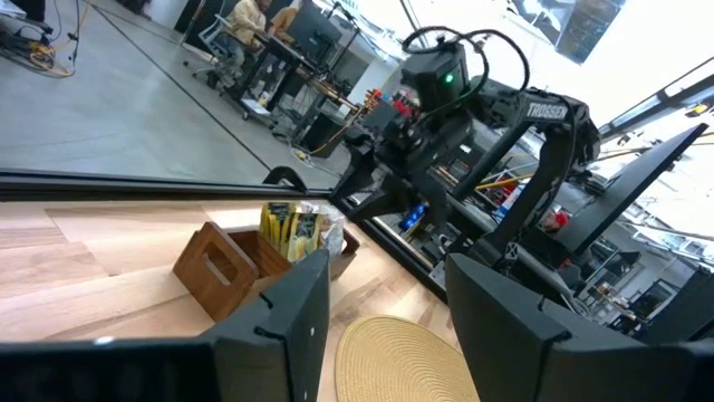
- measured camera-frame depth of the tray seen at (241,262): 33cm
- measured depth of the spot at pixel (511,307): 7cm
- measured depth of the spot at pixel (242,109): 384cm
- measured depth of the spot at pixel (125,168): 184cm
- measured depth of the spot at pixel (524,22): 389cm
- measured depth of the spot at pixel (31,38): 222cm
